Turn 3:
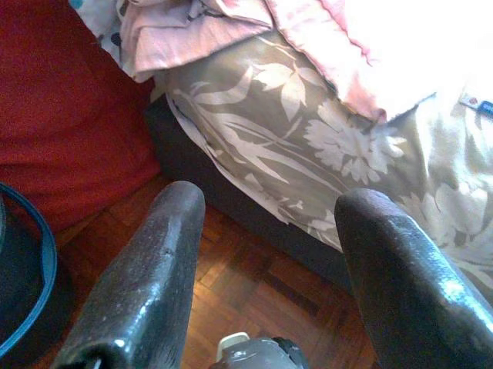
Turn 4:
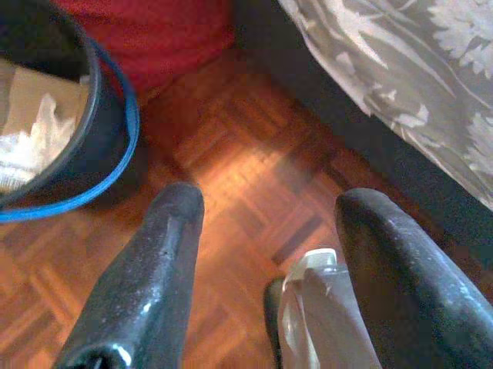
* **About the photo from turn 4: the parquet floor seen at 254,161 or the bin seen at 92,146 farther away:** parquet floor
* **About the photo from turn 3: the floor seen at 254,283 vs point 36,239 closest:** point 36,239
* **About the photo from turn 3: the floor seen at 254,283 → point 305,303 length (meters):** 0.11
